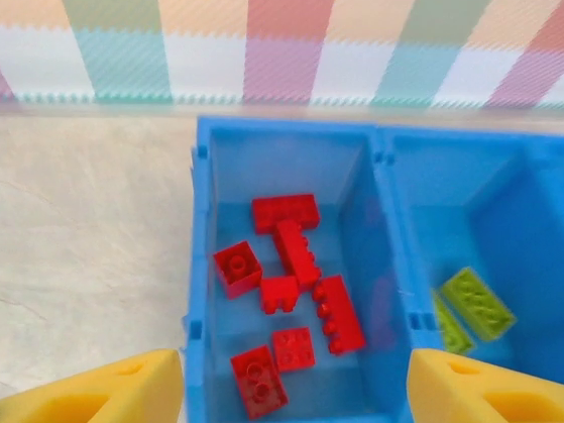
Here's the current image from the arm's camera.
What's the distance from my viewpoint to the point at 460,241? The depth is 42.2 centimeters.
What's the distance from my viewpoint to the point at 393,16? The depth is 43.2 centimeters.
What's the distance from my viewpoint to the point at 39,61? The depth is 43.0 centimeters.
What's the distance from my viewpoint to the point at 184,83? The depth is 47.6 centimeters.
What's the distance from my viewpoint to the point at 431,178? The depth is 39.4 centimeters.
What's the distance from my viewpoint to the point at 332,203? The depth is 41.7 centimeters.
